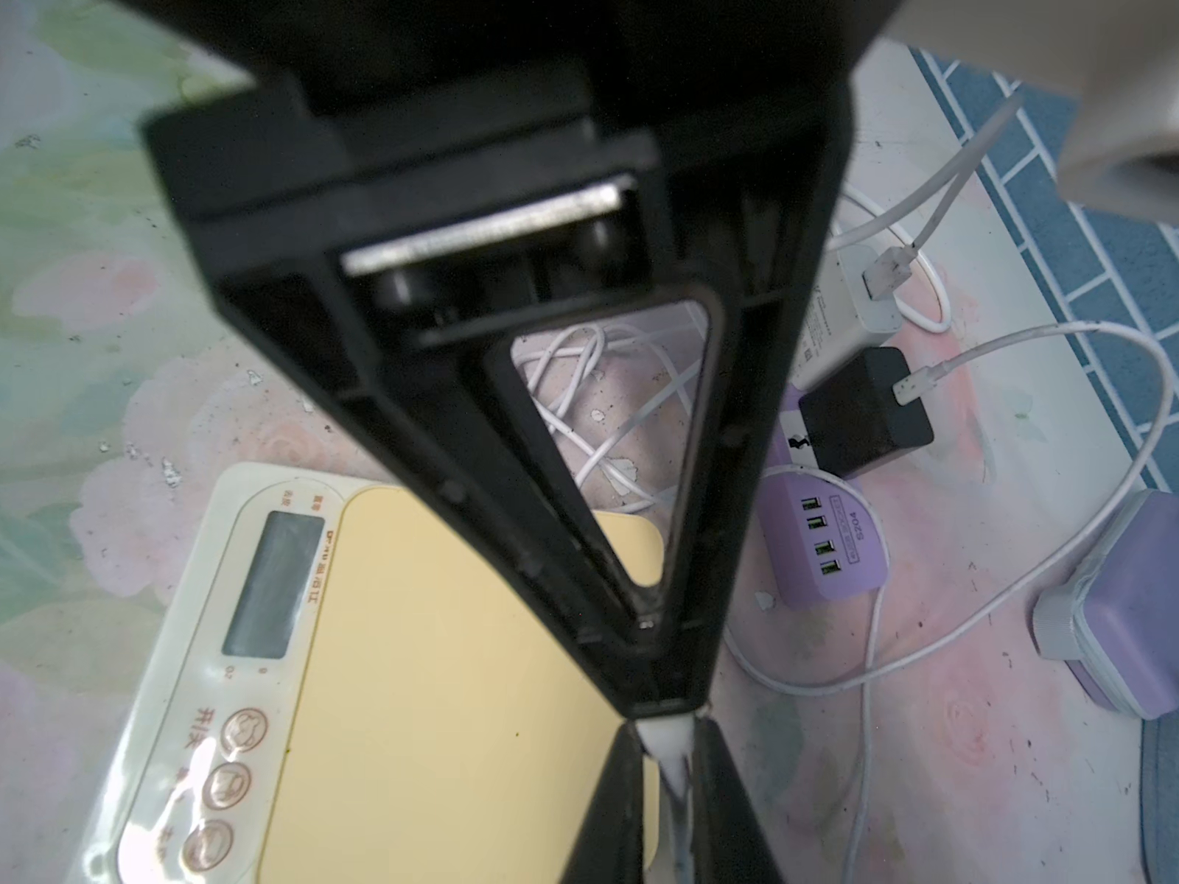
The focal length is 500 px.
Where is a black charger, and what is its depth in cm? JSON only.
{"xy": [862, 428], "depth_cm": 24.0}
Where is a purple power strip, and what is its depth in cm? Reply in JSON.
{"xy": [827, 554], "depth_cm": 25.5}
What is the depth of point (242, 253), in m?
0.045
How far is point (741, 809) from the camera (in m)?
0.071
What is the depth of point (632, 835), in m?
0.068
